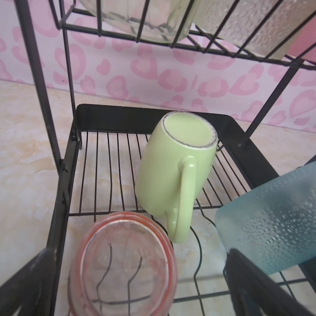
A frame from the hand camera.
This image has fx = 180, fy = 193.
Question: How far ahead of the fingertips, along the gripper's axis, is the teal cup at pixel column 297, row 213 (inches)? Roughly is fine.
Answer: 2 inches.

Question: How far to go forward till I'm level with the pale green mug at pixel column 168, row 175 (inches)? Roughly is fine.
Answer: 3 inches.

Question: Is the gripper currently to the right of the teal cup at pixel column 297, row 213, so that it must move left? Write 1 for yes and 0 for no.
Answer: 0

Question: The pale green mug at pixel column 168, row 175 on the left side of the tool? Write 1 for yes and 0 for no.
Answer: 0

